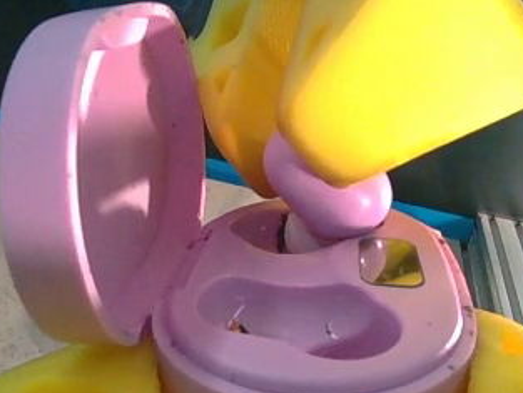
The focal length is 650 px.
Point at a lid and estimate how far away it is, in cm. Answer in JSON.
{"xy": [99, 122], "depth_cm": 7.7}
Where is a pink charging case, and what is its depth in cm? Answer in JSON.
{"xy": [314, 368], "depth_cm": 6.6}
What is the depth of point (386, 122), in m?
0.089
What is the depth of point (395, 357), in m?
0.068
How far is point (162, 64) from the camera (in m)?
0.093
